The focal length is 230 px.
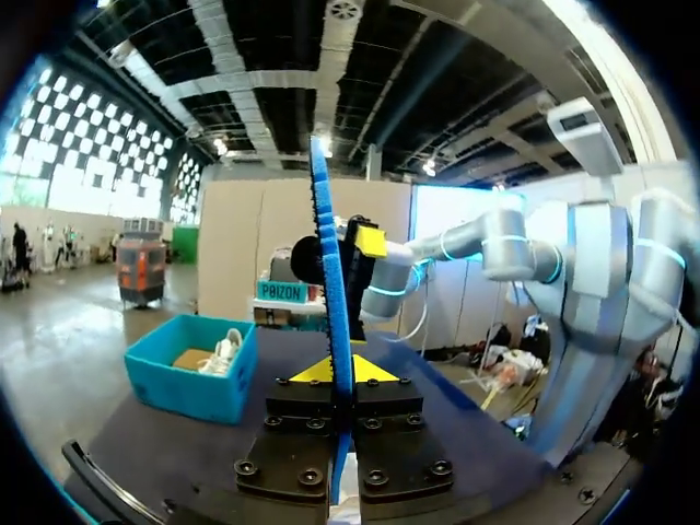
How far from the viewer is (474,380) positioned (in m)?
1.88

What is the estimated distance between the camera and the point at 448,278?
243.3 centimetres

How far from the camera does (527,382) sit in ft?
5.30

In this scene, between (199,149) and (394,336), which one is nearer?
(394,336)

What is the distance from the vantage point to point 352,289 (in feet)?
1.00

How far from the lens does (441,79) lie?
2.90 m

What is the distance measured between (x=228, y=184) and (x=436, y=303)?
2.75 m

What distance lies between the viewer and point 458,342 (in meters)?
2.54

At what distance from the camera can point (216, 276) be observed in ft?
7.78

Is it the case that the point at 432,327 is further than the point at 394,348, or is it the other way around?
the point at 432,327

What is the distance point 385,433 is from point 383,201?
2.35 meters

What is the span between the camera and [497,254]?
437 mm

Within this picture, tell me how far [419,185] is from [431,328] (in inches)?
62.18

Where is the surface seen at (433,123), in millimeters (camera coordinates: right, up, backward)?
(2050, 3469, -4473)

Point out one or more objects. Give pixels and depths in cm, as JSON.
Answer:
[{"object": "blue insole", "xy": [327, 252], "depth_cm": 8.7}]

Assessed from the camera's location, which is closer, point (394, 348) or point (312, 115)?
point (394, 348)

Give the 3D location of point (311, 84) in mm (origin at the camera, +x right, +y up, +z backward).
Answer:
(-739, 3684, -3533)

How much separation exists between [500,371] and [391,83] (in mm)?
5140
